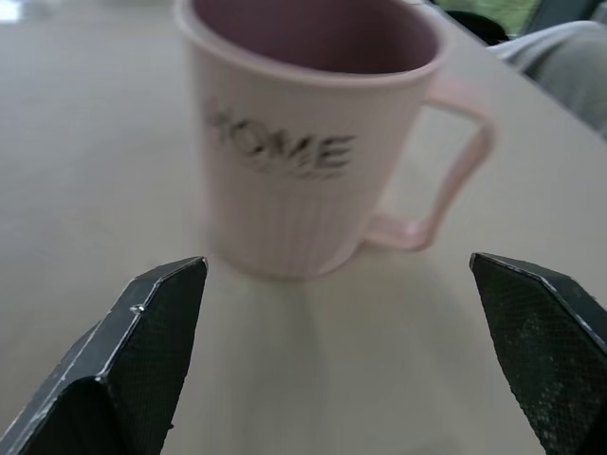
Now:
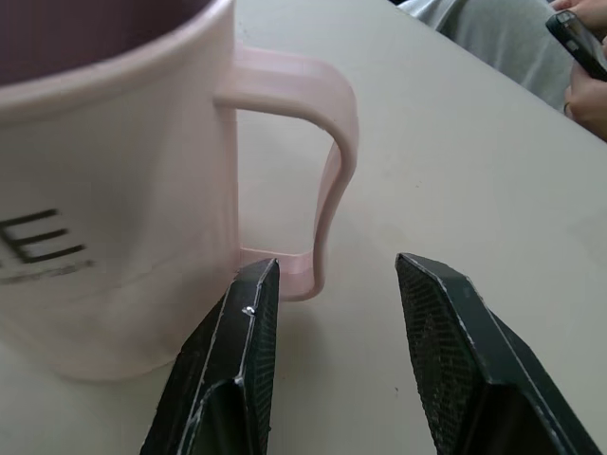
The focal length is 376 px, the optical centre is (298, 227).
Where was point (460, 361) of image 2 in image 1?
on the gripper
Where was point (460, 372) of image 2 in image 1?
on the gripper
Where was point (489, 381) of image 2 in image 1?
on the gripper
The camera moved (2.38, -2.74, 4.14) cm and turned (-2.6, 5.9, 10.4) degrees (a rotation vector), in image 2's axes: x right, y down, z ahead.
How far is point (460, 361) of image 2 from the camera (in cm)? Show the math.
Same point in image 1: it moves with the camera, so can't triangulate
Depth by eye ≈ 6.3 cm
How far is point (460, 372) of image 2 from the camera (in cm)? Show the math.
Same point in image 1: it moves with the camera, so can't triangulate
Depth by eye ≈ 6.3 cm
